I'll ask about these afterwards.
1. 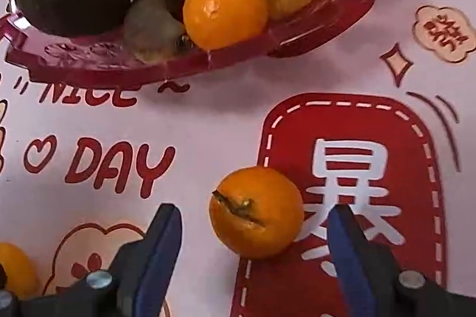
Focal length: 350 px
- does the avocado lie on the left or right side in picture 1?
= left
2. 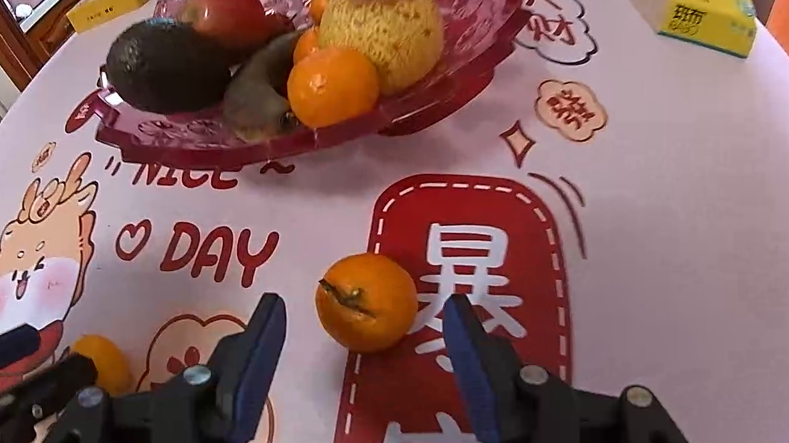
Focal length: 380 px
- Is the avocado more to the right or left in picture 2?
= left
